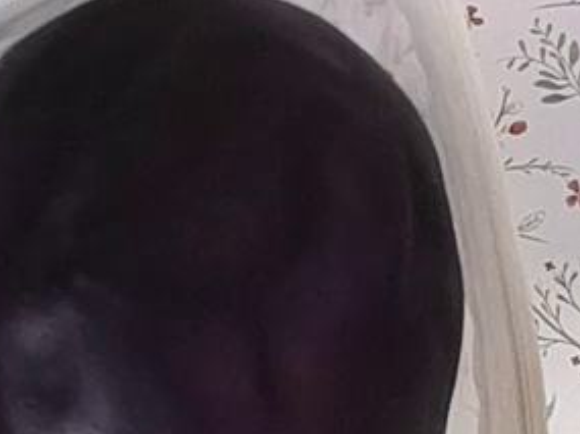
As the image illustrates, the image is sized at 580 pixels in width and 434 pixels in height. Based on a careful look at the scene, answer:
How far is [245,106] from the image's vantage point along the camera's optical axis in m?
0.070

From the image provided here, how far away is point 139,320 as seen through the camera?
60mm

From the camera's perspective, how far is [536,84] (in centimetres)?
28.5

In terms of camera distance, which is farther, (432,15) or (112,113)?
(432,15)

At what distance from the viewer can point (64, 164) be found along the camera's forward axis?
6.4cm

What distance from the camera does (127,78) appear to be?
0.069 metres

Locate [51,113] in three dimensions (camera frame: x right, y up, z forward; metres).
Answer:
(-0.024, 0.011, 0.067)

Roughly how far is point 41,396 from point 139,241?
1.7cm

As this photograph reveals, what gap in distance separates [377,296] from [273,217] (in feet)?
0.044

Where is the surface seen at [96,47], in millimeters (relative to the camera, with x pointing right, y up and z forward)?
(-21, 18, 71)

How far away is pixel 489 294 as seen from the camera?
27.3 centimetres

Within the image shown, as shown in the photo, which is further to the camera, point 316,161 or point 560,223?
point 560,223

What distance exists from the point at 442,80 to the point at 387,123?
9.20 inches

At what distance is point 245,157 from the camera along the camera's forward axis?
0.067 meters

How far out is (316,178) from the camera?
69mm
